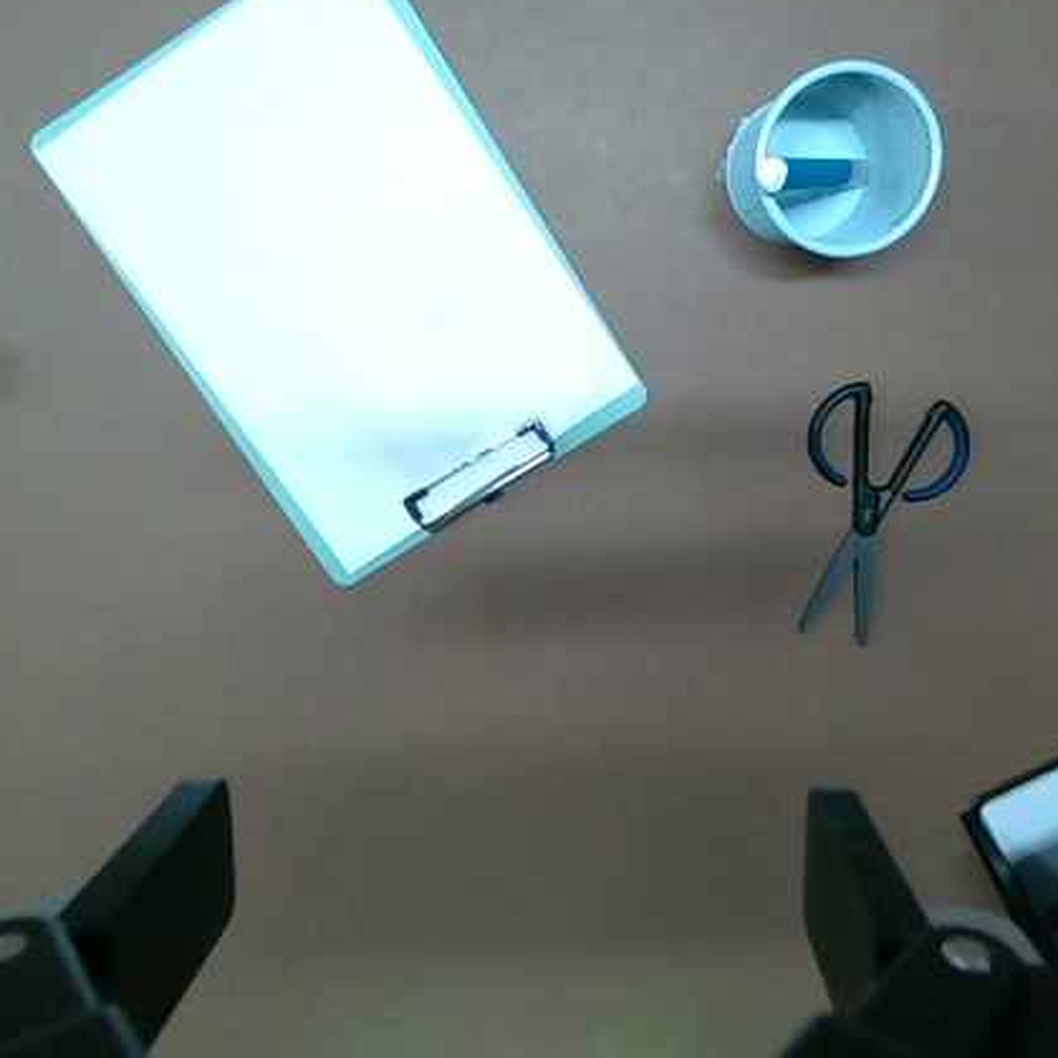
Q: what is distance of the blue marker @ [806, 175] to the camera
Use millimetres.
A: 496 mm
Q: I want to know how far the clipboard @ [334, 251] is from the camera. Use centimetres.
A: 55.7 cm
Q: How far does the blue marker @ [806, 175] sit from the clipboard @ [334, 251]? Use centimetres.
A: 26.4 cm
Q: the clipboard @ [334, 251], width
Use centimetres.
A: 22.1 cm
